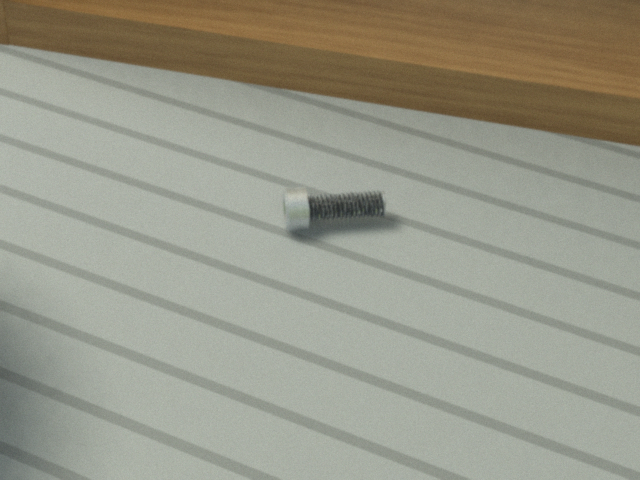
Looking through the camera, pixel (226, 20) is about 20.6 in away.
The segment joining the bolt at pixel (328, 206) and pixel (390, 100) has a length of 2.7 in.
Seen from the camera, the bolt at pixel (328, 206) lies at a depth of 18.0 in.
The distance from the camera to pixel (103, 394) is 16.0 in.
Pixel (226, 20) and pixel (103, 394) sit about 6.4 in from each other.
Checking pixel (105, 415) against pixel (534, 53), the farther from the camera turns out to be pixel (534, 53).
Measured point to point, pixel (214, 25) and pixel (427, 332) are 5.8 in apart.
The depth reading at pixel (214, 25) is 20.5 in.
